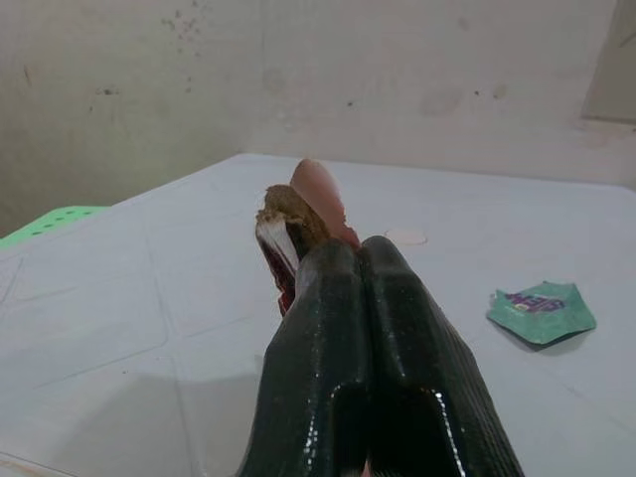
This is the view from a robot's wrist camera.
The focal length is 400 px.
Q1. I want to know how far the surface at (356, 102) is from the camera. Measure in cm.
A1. Approximately 84.2 centimeters.

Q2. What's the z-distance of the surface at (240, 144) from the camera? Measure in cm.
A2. Maybe 88.6 centimeters.

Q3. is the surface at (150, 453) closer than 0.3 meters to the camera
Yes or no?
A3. Yes.

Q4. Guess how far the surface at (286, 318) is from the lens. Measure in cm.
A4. Around 7.0 centimeters.

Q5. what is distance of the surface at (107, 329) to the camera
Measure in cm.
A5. Around 28.0 centimeters.

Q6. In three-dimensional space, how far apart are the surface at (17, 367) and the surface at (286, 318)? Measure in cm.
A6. Estimated: 25.6 centimeters.

